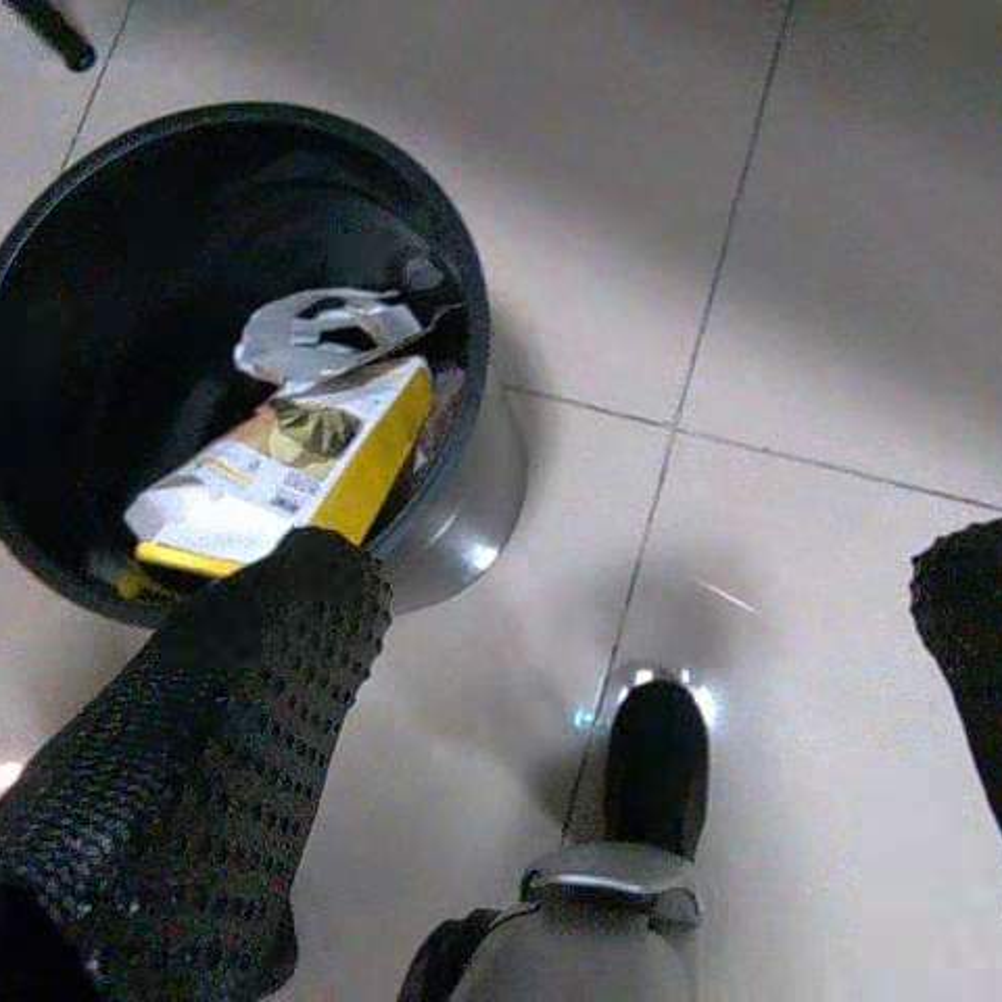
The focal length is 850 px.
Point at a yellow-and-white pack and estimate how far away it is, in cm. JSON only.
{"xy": [318, 458], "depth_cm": 47.1}
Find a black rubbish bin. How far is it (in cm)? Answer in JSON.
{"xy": [120, 293], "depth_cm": 45.7}
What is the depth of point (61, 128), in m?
0.70
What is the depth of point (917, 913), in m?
0.55
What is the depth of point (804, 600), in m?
0.59
